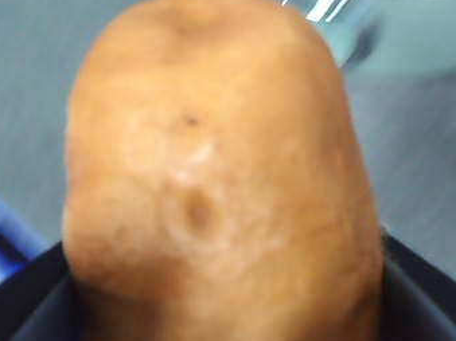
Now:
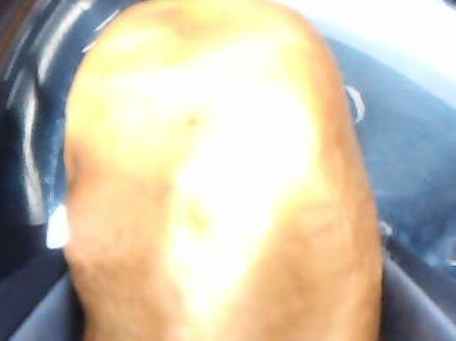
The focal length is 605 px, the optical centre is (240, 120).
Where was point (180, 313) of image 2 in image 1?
moved
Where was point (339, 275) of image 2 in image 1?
moved
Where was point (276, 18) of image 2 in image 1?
moved
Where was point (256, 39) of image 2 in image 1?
moved
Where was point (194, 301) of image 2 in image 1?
moved
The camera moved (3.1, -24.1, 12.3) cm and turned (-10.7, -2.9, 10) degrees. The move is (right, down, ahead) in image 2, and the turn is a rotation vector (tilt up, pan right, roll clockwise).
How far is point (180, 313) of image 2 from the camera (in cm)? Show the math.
In image 1: it moved, so can't triangulate
Estimated depth ≈ 8.5 cm
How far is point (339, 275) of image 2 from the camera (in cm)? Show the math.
In image 1: it moved, so can't triangulate
Estimated depth ≈ 9.1 cm
